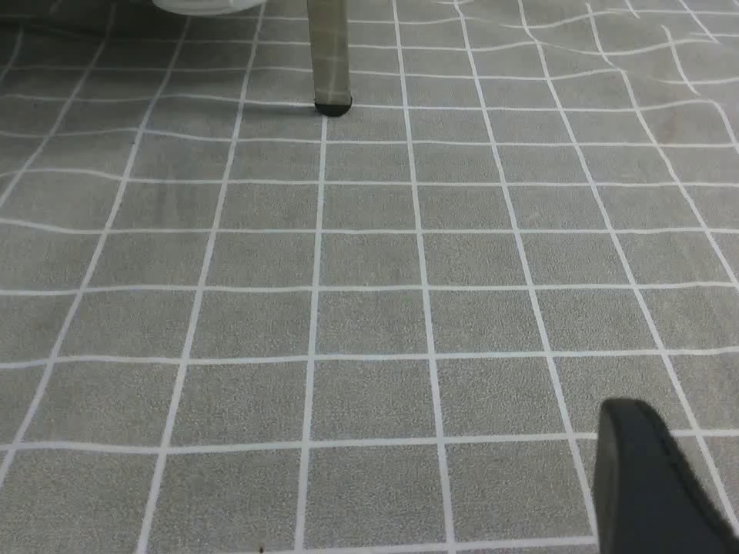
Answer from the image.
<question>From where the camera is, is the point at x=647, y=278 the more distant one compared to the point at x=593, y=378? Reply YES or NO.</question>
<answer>YES.</answer>
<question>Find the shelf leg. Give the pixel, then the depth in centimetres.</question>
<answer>x=329, y=58, 40 cm</answer>
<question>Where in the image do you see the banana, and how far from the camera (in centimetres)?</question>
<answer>Banana not visible.</answer>
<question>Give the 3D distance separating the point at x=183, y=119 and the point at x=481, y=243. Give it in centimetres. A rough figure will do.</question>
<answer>Roughly 19 cm.</answer>
